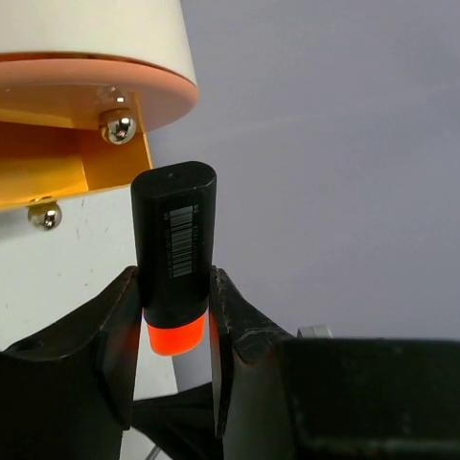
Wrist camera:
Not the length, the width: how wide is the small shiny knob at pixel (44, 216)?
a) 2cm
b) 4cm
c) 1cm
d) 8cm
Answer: a
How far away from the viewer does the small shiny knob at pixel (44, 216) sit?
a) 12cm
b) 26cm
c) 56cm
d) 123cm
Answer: b
